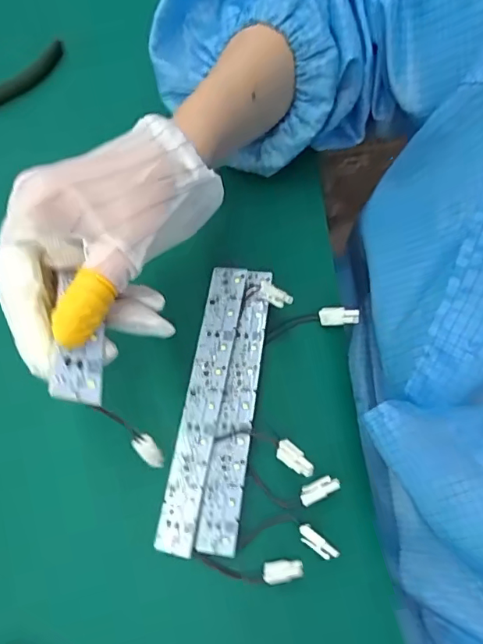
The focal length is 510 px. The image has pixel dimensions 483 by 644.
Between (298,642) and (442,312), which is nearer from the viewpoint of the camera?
(442,312)

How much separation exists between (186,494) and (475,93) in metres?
0.271

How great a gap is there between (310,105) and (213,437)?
0.223 meters

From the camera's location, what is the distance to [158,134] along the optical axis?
258mm

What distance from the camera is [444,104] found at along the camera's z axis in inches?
12.47

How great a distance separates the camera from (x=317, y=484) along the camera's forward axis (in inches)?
12.42

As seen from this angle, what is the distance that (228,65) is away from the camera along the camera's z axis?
325 mm

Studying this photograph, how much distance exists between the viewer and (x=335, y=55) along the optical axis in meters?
0.345

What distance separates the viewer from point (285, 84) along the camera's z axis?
356 millimetres

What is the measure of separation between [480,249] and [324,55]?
0.558 ft

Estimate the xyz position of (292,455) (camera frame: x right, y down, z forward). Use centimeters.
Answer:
(3.0, 8.1, 29.5)

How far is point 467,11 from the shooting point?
1.000 ft

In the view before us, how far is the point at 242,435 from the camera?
1.075ft

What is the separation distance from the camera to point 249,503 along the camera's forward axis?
1.097 ft

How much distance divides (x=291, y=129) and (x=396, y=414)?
0.205 m

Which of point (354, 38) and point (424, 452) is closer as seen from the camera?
point (424, 452)

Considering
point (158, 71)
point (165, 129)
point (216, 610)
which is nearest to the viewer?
point (165, 129)

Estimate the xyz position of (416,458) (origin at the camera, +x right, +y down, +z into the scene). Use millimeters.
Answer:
(92, 75, 270)

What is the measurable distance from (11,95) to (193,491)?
0.337m

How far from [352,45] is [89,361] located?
25.2 cm

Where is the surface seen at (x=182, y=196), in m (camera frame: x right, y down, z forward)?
(-0.030, -0.058, 0.258)

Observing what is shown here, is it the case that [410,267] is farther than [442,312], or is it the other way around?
[410,267]

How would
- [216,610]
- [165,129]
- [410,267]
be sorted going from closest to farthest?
[165,129]
[410,267]
[216,610]
